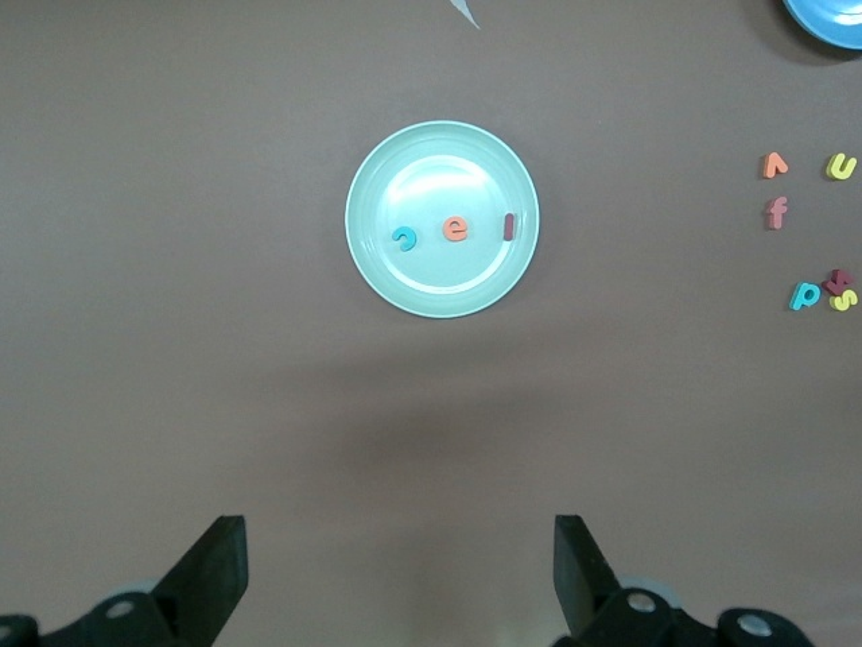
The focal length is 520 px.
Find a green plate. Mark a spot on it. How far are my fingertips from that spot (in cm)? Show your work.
Where the fingertips would meet: pixel (402, 526), depth ≈ 16.4 cm
Green plate: pixel (441, 219), depth ≈ 54.8 cm
Forward = object depth - fingertip depth = 54.8 - 16.4 = 38.4 cm
Right of the fingertips ≈ 1.7 cm
Down from the fingertips ≈ -17.8 cm
Straight-line distance = √(forward² + right² + down²) = √(38.4² + 1.7² + (-17.8)²) = 42.4 cm
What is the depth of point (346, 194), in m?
0.549
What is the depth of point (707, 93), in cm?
53.8
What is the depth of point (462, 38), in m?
0.523
